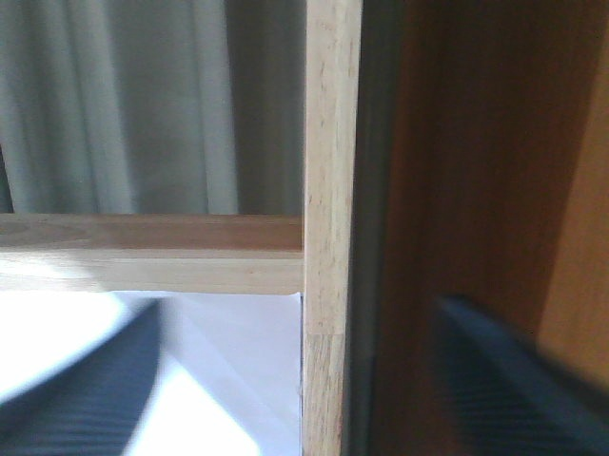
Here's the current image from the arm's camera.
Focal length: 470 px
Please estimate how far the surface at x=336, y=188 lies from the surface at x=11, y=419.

It comes to 11.0 centimeters.

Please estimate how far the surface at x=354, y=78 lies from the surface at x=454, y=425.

It comes to 9.9 centimeters.

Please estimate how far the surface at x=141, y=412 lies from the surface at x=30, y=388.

It comes to 2.6 centimeters.

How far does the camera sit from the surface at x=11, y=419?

The surface at x=11, y=419 sits about 6.7 centimeters away.

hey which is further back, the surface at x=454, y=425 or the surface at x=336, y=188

My answer is the surface at x=336, y=188.

